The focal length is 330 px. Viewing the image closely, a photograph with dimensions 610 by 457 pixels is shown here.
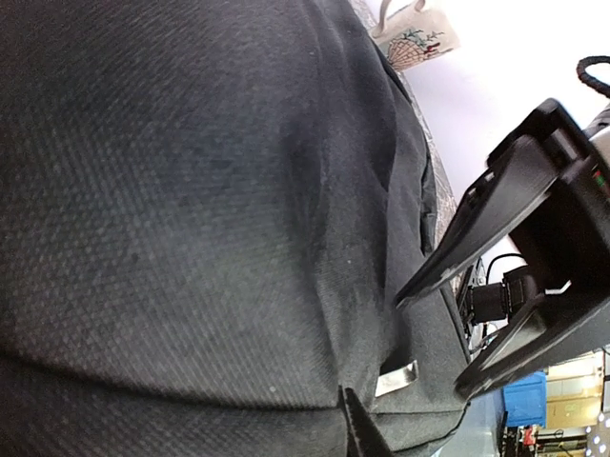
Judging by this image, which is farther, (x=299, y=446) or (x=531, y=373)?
(x=531, y=373)

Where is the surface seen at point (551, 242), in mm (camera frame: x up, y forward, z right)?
(-6, 122, 120)

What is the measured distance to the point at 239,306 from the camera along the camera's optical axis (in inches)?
2.89

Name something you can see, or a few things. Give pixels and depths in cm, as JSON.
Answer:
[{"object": "printed cream pouch", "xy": [416, 36], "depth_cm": 35.6}]

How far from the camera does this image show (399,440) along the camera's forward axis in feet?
0.38

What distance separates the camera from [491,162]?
143 mm

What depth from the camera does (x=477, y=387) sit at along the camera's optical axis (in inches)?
3.99

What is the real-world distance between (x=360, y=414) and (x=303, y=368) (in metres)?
0.02

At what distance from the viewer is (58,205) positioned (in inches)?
1.77

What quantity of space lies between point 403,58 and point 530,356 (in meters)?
0.41

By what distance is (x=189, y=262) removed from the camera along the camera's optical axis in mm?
66

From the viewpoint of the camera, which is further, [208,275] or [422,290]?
[422,290]

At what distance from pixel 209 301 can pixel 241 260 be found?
0.01 m

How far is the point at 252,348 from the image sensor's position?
0.238ft

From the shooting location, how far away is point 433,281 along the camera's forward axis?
0.361 ft

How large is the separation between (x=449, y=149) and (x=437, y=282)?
0.61 m

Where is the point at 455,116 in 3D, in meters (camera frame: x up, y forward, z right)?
(0.234, 0.594, 0.327)
